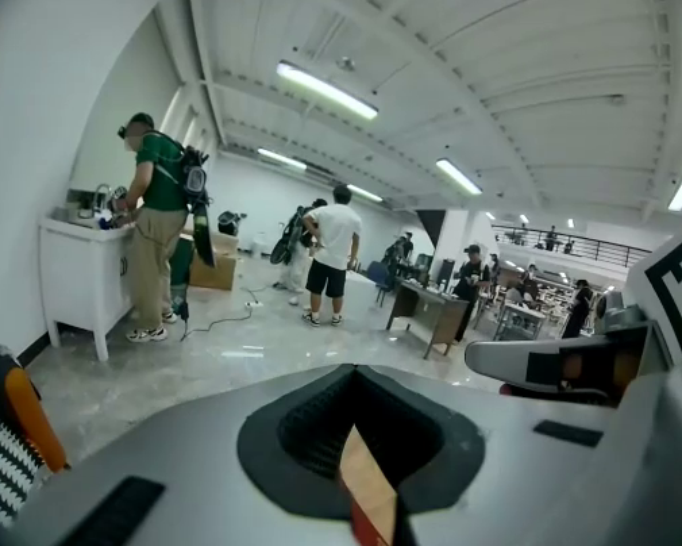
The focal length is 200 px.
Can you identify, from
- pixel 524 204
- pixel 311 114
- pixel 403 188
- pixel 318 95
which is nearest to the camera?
pixel 318 95

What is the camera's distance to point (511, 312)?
127.23 inches

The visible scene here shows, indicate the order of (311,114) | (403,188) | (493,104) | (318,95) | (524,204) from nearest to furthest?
1. (493,104)
2. (318,95)
3. (311,114)
4. (524,204)
5. (403,188)

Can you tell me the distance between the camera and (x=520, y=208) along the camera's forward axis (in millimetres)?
2982

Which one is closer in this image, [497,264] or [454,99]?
[454,99]

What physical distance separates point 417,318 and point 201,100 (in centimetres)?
450.5

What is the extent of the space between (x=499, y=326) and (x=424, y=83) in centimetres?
409.6

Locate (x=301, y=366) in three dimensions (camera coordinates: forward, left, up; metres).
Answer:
(1.556, 0.319, -0.757)

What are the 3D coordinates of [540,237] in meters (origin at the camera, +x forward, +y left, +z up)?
(3.635, -4.850, 0.834)

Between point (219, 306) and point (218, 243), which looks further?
point (218, 243)

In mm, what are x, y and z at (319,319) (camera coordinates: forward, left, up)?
(2485, 269, -577)

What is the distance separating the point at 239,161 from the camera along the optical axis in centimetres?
429.4

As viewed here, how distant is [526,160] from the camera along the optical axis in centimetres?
197.2

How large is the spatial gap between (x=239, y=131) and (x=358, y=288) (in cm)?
392.4

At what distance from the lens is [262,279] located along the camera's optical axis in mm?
3476

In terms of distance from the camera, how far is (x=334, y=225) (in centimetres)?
208.5

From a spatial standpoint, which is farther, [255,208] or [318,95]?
[255,208]

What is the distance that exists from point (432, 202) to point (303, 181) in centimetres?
341.9

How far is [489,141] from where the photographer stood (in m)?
1.985

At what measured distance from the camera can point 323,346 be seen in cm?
194.8

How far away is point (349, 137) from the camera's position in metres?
2.857

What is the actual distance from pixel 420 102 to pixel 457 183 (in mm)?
2336

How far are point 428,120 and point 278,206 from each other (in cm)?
398.0
